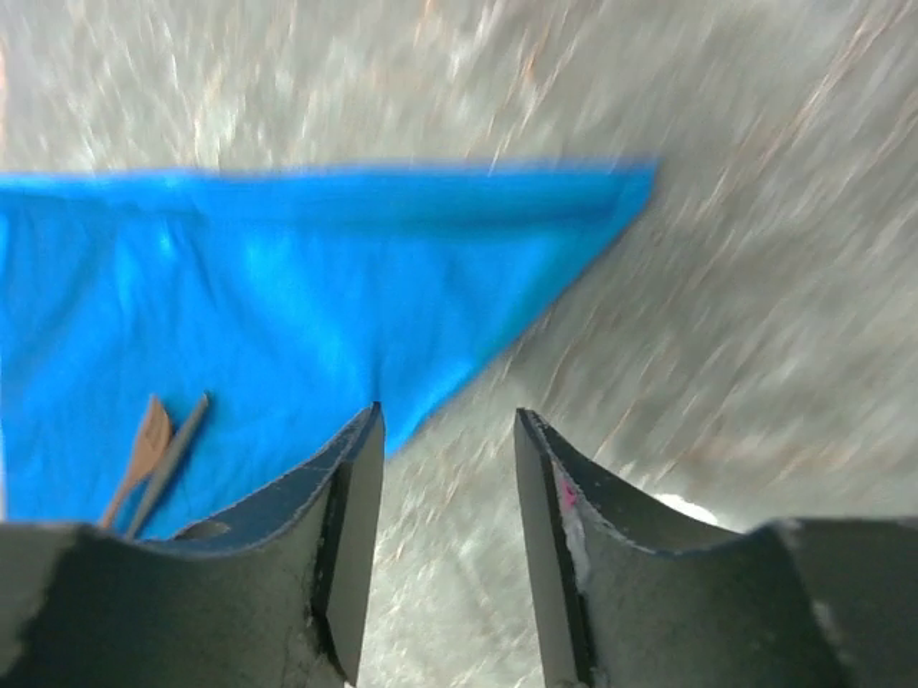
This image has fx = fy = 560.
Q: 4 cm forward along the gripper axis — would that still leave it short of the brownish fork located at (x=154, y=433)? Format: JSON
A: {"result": true}
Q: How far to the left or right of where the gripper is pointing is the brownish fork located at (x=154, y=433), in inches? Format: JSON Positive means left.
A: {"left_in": 6.5}
